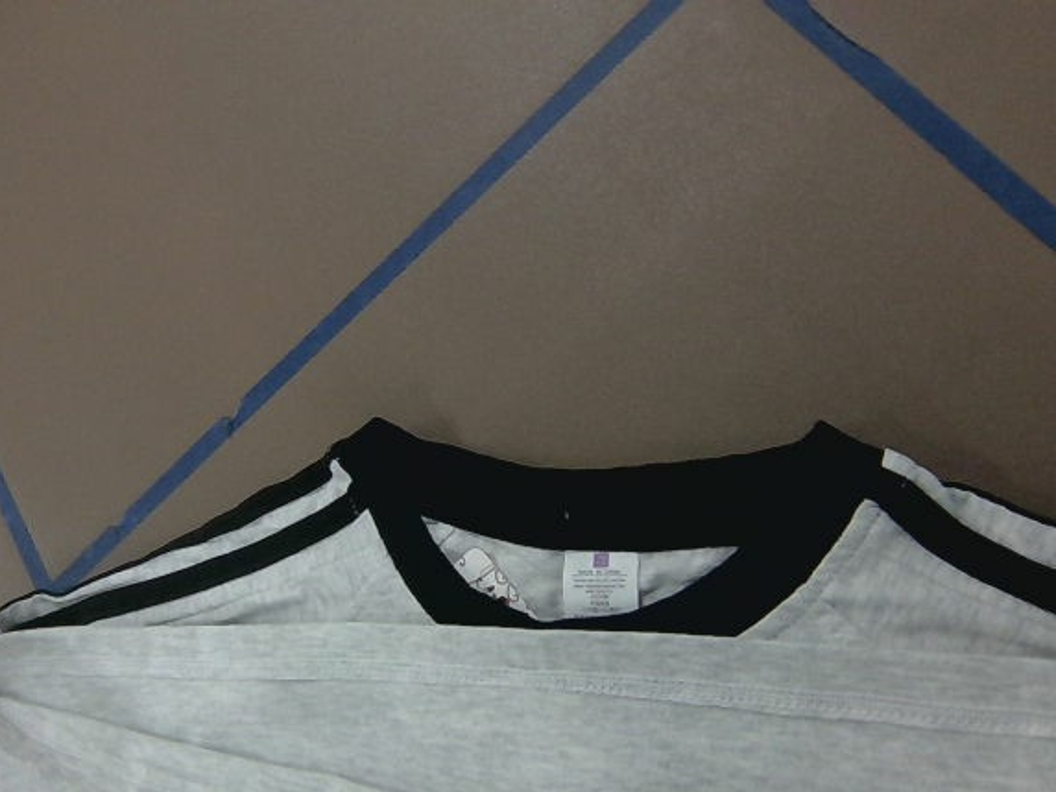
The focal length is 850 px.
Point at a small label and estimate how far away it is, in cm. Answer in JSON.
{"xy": [599, 576], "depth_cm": 29.0}
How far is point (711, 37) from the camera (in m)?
0.30
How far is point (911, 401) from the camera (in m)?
0.26
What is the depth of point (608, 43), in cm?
32.1
